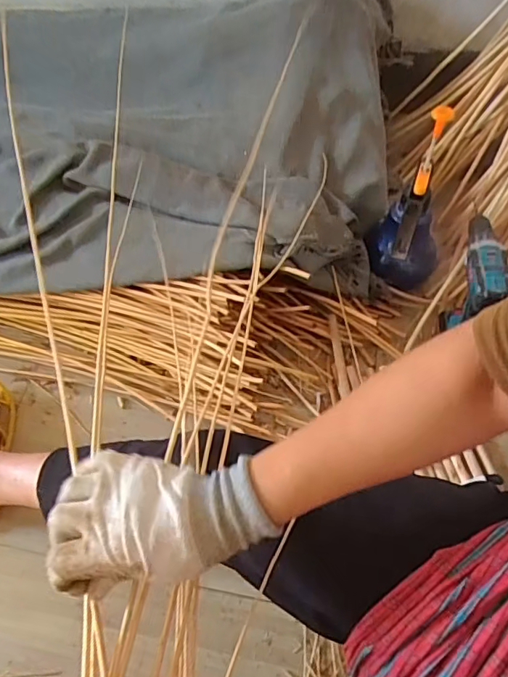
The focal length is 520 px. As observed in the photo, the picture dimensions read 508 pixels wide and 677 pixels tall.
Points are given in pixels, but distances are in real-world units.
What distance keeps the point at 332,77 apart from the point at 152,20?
0.358 metres

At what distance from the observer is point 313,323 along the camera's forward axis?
2.987 feet

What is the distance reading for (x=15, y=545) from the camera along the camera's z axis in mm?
745

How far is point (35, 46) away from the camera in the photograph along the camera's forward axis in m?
1.081

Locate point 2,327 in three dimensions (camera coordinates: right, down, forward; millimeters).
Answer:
(-449, -19, 919)

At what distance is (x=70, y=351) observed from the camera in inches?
34.97

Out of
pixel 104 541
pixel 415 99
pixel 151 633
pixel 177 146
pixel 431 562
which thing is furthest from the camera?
pixel 415 99

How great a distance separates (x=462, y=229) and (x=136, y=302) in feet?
2.204

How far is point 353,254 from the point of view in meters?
0.902

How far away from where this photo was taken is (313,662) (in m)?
0.663

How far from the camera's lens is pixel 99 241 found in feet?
2.813

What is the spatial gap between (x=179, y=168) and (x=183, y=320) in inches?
11.61

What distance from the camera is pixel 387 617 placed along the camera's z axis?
1.364 ft

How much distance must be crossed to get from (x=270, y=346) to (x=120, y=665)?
22.69 inches

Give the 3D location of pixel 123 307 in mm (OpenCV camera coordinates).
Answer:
(-219, -52, 865)

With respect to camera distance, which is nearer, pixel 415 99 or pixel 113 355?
pixel 113 355

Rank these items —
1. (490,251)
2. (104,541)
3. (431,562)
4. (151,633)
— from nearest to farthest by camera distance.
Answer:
(104,541)
(431,562)
(151,633)
(490,251)

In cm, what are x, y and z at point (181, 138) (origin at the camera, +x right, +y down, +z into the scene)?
(-13.8, -37.9, 97.3)

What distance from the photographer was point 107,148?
93.0cm

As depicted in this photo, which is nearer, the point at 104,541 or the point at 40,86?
the point at 104,541

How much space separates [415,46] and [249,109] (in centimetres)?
43.6

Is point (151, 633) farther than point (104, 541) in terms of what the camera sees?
Yes

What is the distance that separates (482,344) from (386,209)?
0.692 metres
